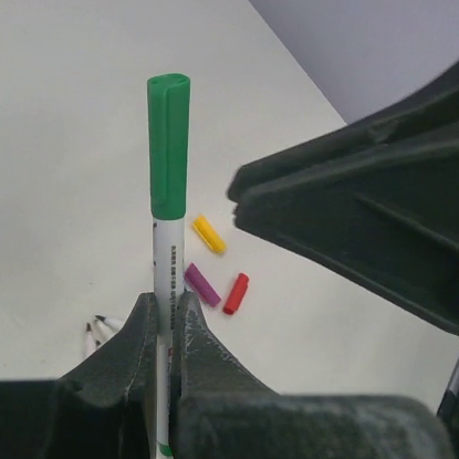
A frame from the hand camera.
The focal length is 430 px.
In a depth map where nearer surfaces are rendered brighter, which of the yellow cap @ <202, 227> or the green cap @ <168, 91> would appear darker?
the yellow cap
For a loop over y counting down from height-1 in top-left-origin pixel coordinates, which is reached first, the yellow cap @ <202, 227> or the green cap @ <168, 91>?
the yellow cap
